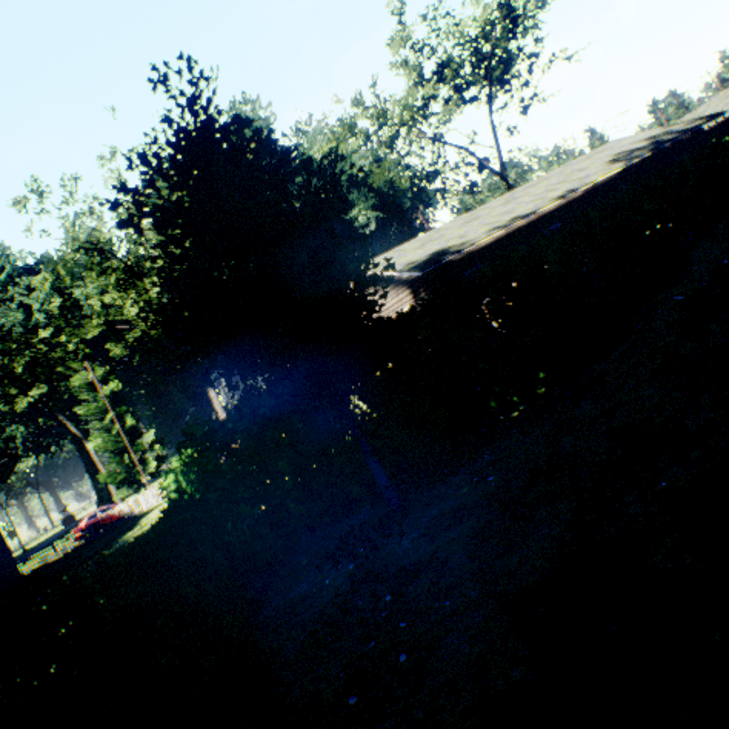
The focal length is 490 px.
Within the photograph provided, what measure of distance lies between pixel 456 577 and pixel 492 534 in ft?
2.75

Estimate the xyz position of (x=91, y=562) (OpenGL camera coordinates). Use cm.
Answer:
(-1370, -983, -2456)

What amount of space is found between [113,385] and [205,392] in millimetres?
20524

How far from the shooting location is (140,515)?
33684 millimetres

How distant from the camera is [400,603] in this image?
21.2ft

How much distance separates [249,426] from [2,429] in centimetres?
6038

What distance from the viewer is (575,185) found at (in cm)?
2450

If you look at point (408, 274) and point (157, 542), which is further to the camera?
point (408, 274)

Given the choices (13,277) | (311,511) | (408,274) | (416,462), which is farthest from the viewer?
(13,277)

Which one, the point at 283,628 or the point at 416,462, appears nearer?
the point at 283,628

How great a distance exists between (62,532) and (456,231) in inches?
2834

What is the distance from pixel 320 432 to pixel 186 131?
582 centimetres

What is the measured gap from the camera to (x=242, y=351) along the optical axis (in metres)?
9.25

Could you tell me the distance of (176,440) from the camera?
7614 cm

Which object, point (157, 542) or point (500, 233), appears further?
point (500, 233)

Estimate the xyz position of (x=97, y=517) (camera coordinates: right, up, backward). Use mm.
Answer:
(-18792, -10684, -34204)

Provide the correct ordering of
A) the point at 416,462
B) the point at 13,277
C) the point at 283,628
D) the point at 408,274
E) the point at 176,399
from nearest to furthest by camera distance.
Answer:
the point at 283,628 → the point at 416,462 → the point at 408,274 → the point at 13,277 → the point at 176,399

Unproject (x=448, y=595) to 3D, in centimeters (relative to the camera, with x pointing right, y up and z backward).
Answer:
(94, -265, -608)

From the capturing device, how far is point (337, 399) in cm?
816

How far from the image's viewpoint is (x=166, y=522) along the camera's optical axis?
10030mm

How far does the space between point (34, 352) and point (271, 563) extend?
198ft

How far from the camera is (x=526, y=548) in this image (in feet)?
20.2

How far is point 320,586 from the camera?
810 cm
